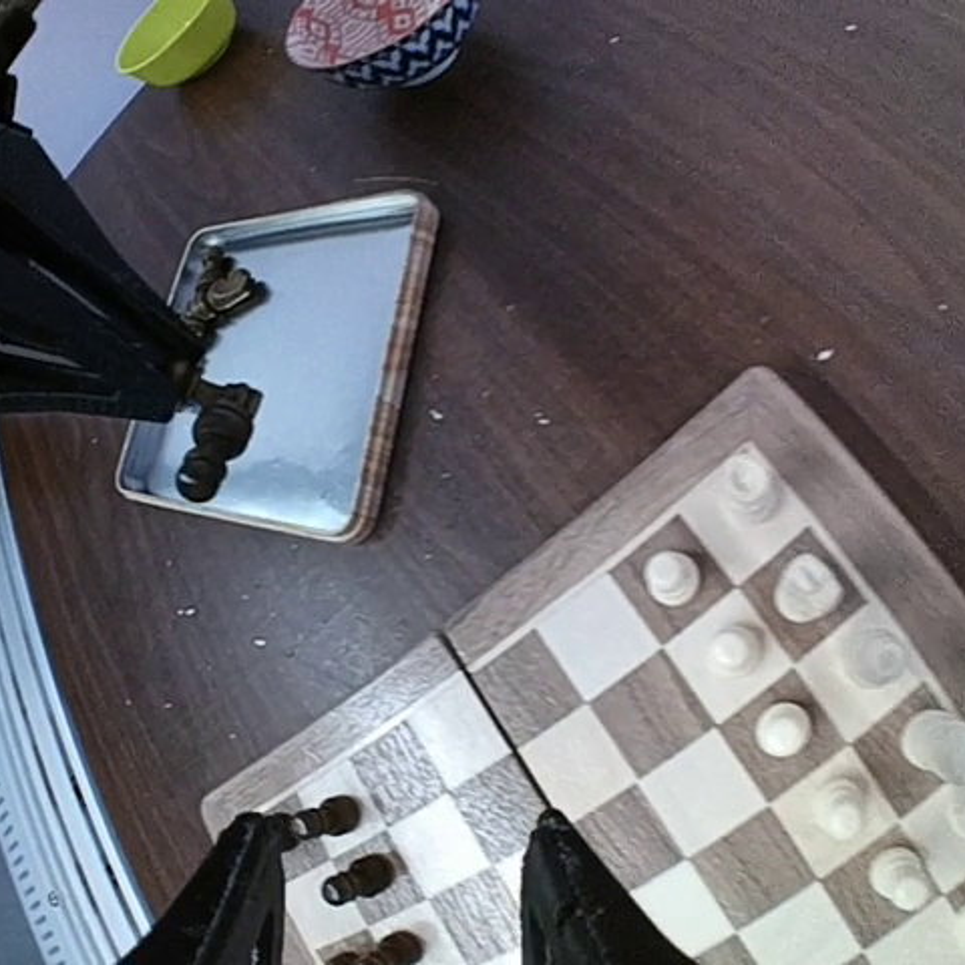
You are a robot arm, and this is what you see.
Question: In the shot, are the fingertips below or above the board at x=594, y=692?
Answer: Below.

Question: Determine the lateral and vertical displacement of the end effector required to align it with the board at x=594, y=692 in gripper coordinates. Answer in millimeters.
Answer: 63 millimeters right; 57 millimeters down.

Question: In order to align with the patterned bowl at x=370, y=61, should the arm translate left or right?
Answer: Left.

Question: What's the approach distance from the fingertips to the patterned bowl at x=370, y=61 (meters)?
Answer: About 0.290 meters.

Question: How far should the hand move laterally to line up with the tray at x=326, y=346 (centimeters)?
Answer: 3.3 centimeters left.

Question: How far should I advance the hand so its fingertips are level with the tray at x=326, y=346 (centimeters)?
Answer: About 26.3 centimeters.

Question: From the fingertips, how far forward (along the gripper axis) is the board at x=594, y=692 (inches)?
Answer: About 3.8 inches.

